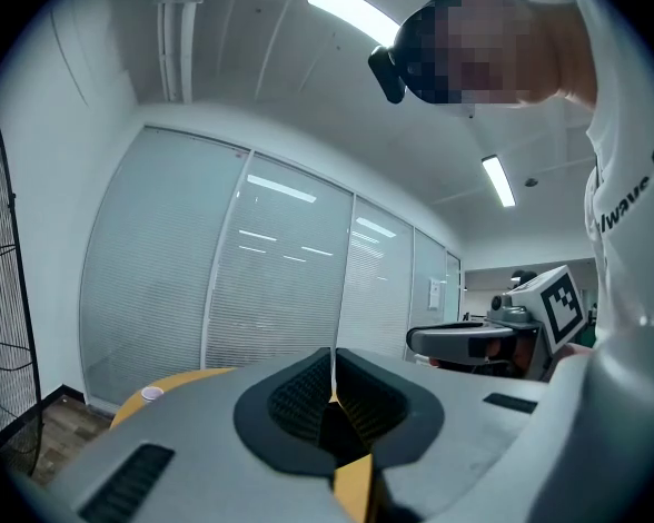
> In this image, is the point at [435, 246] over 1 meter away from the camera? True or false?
true
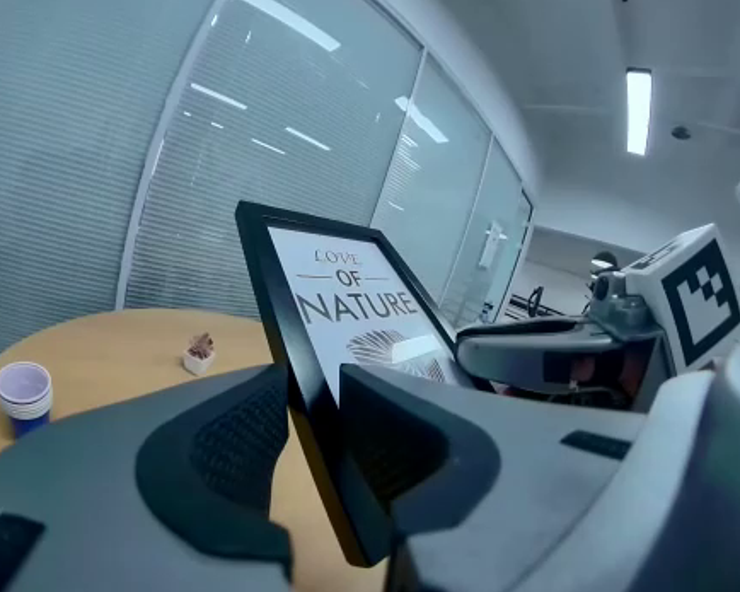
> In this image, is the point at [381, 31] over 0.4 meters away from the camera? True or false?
true
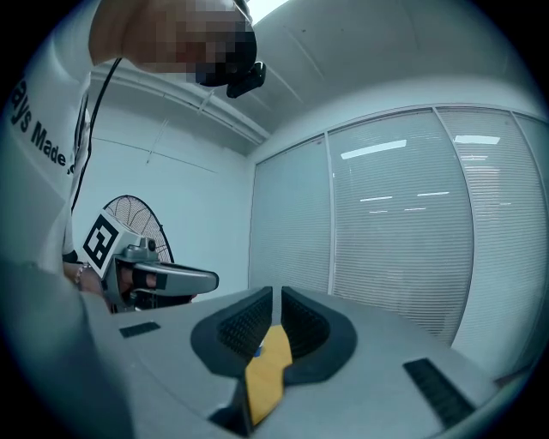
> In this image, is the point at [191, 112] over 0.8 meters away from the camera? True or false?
true
